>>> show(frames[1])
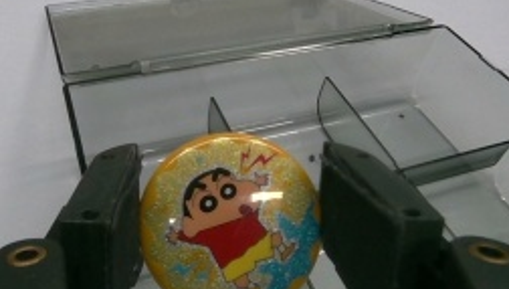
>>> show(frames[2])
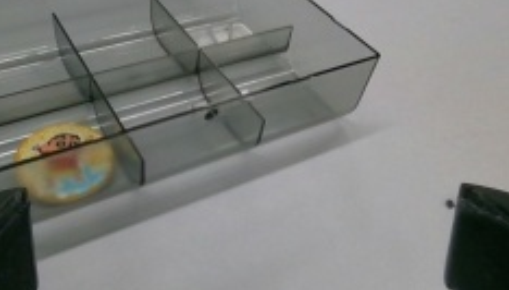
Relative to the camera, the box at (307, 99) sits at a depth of 22 cm.
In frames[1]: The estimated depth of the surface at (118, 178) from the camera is 8 cm.
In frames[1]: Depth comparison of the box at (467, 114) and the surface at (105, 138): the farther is the box at (467, 114).
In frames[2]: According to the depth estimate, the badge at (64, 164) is 17 cm from the camera.
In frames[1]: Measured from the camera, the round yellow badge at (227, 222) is 9 cm away.
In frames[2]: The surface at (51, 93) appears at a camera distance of 21 cm.
